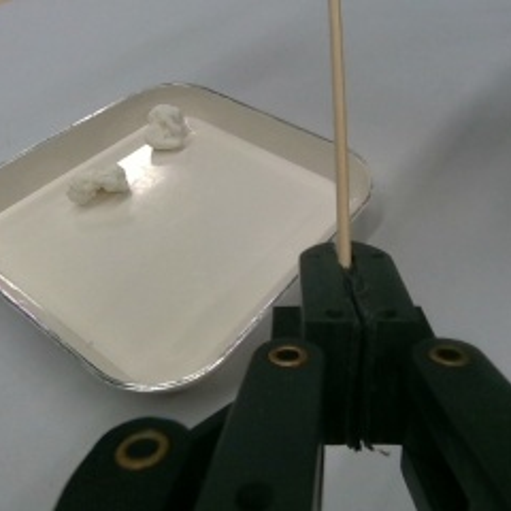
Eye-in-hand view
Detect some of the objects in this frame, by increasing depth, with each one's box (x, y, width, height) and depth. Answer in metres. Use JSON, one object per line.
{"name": "white cauliflower piece", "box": [66, 166, 64, 38], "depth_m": 0.212}
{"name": "white cauliflower piece", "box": [143, 104, 46, 45], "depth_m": 0.245}

